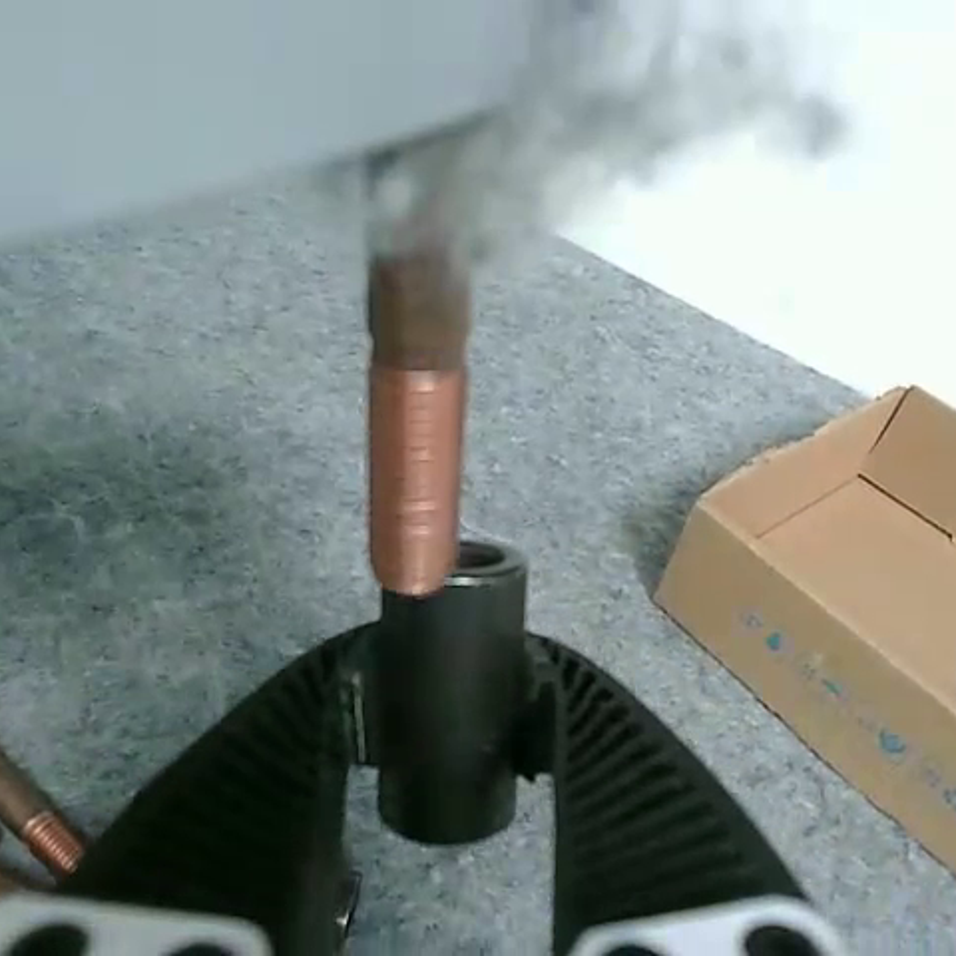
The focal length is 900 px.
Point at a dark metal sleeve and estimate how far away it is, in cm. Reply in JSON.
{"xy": [447, 648], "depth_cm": 10.9}
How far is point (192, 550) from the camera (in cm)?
30.3
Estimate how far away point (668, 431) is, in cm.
41.0
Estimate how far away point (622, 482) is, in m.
0.374
